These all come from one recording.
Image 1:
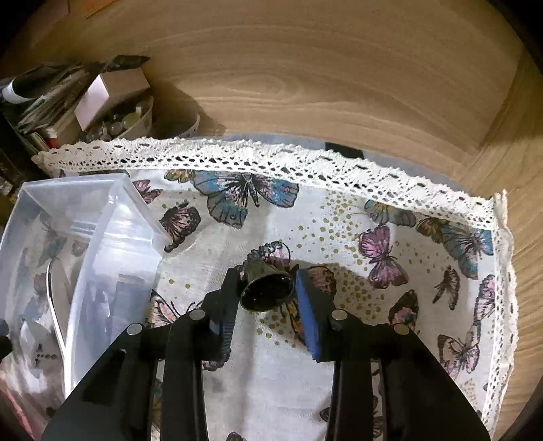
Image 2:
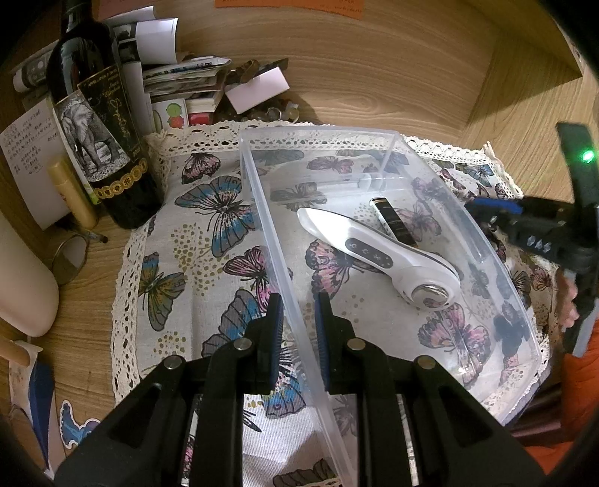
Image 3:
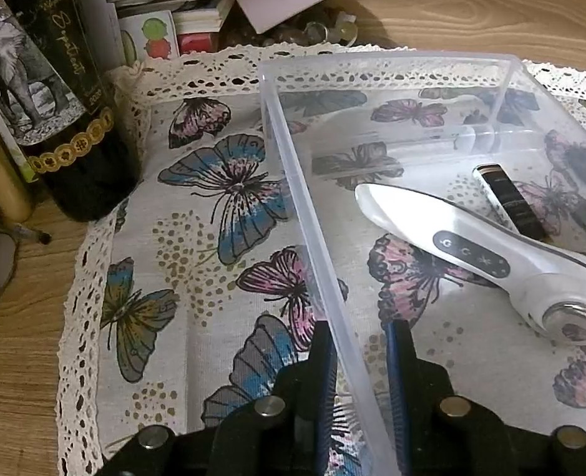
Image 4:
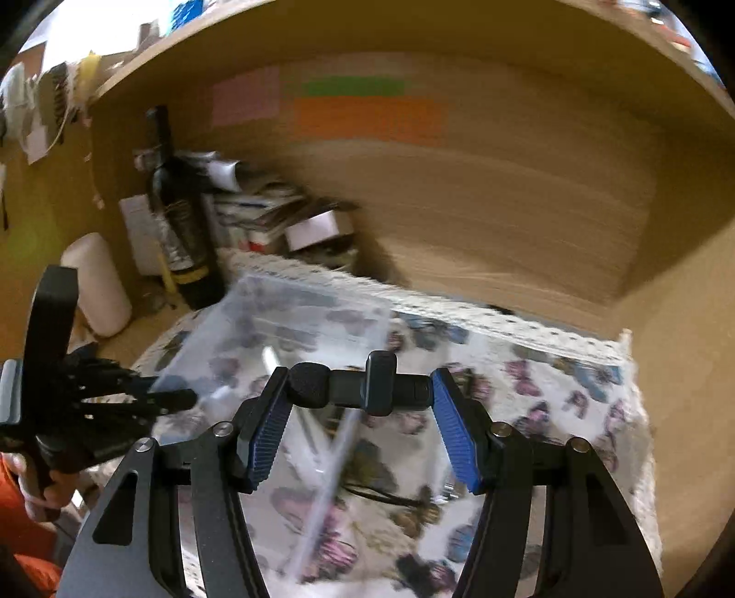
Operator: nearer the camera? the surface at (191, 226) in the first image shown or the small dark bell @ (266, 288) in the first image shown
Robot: the small dark bell @ (266, 288) in the first image shown
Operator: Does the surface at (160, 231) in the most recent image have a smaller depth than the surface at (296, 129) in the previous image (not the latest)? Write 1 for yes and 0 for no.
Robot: 0
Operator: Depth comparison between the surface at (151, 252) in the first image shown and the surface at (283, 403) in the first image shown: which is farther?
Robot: the surface at (151, 252) in the first image shown
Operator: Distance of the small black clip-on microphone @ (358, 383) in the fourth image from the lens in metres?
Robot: roughly 0.111 metres
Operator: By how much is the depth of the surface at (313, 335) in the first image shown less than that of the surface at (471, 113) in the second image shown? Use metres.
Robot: 0.276 metres
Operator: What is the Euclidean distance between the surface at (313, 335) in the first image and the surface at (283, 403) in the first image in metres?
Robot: roughly 0.074 metres
